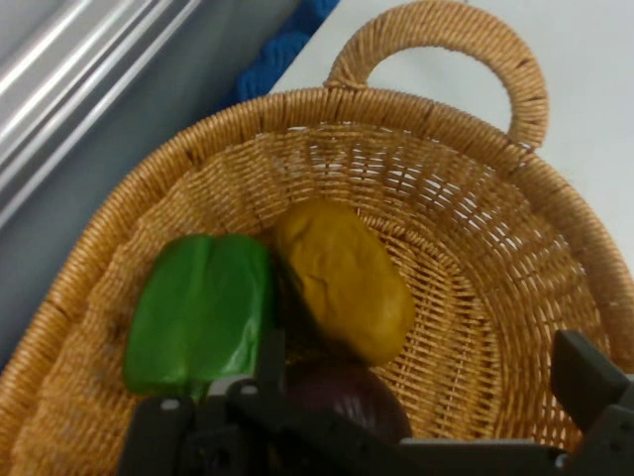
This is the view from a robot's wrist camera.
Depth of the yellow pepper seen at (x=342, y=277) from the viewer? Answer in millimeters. Approximately 288 mm
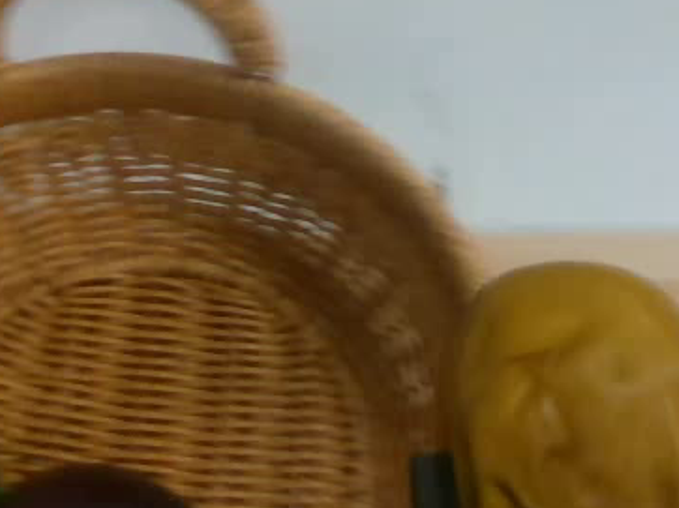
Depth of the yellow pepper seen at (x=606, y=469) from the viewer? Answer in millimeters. Approximately 147 mm
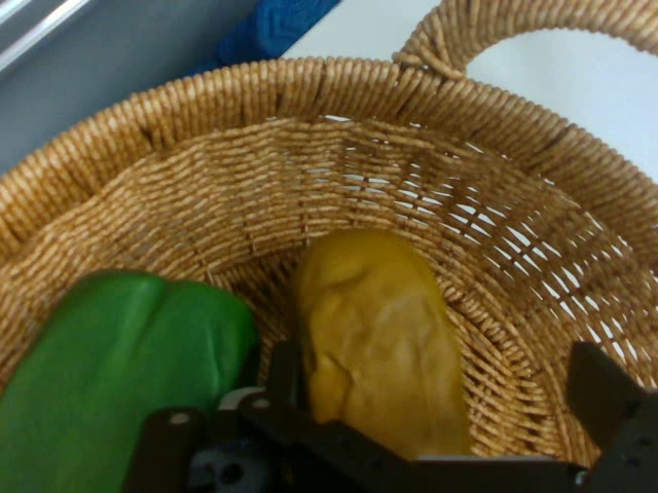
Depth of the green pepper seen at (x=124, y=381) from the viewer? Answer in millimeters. Approximately 166 mm
